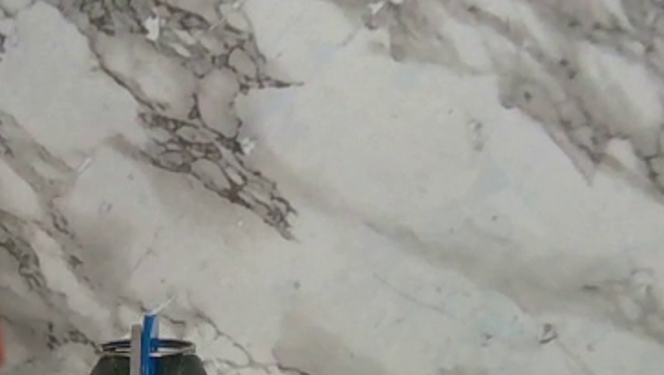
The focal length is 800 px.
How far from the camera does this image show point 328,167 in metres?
0.299

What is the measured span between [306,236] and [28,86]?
11.3 cm

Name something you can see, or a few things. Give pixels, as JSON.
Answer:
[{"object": "blue-headed key", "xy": [147, 344]}]

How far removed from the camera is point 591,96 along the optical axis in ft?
1.103

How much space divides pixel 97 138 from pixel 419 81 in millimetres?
124

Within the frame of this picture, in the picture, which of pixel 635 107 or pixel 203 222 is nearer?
pixel 203 222

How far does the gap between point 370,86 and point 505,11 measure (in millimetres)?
65

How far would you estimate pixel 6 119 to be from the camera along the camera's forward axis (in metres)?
0.268

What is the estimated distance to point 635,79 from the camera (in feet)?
1.127

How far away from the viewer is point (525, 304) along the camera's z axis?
309 millimetres

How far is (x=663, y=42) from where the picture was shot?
0.351m

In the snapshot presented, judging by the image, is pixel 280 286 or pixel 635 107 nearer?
pixel 280 286

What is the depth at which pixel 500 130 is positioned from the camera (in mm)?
322

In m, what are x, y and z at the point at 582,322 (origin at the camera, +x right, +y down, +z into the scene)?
(0.092, 0.052, 0.314)

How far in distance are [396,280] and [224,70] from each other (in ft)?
0.327

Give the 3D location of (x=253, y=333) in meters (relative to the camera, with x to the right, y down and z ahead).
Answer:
(-0.028, 0.052, 0.277)

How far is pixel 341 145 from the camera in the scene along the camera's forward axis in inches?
11.89

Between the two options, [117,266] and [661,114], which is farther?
[661,114]
